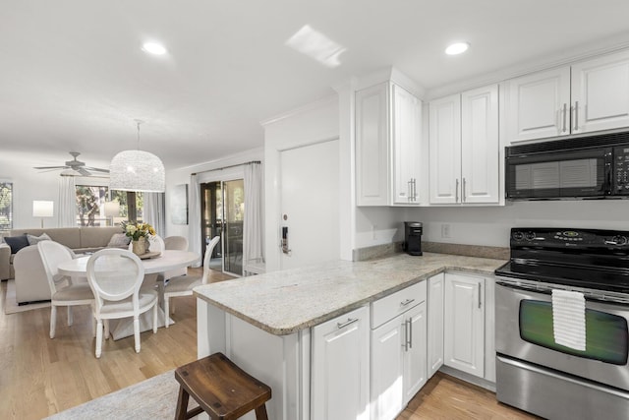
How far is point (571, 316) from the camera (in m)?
1.67
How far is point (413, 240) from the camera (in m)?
2.70
